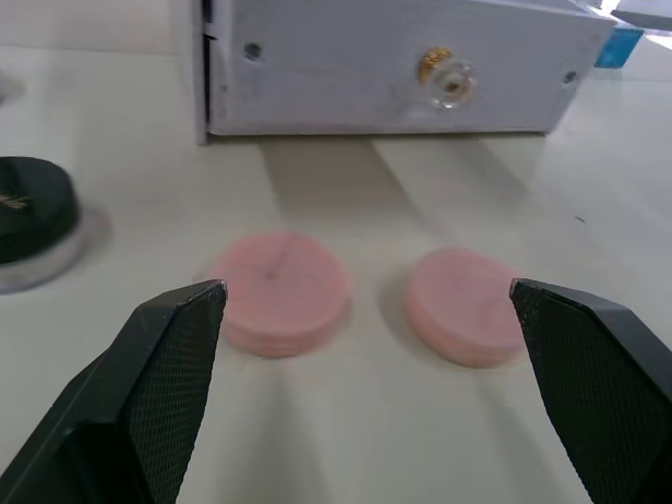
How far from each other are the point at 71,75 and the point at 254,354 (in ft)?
0.838

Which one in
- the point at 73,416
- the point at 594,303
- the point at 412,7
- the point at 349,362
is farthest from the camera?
the point at 412,7

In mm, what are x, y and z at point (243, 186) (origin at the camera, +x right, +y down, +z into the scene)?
(-50, -35, 229)

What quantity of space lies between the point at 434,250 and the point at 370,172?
0.069 m

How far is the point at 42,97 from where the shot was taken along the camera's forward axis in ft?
0.862

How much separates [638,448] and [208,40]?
228 mm

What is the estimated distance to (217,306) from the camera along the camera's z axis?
9.7cm

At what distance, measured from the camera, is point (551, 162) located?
0.311 metres

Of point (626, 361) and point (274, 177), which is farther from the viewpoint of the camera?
point (274, 177)

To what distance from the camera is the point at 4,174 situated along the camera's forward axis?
0.161 m

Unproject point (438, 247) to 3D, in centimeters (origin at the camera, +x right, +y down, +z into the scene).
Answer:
(5.1, -0.3, 21.9)

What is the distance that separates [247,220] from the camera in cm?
20.8

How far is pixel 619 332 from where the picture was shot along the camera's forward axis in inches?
2.71

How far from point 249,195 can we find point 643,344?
188 mm

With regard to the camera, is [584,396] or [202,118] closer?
[584,396]

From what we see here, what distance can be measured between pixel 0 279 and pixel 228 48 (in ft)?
0.462

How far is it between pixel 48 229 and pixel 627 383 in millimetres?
174

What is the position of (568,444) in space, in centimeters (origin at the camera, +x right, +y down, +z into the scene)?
(4.2, 3.4, 7.7)

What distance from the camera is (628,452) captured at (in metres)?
0.063

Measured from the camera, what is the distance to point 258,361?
153 mm

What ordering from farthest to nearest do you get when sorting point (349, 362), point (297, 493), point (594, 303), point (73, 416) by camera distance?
1. point (349, 362)
2. point (297, 493)
3. point (594, 303)
4. point (73, 416)

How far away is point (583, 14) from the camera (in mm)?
280

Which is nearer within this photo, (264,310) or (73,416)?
(73,416)
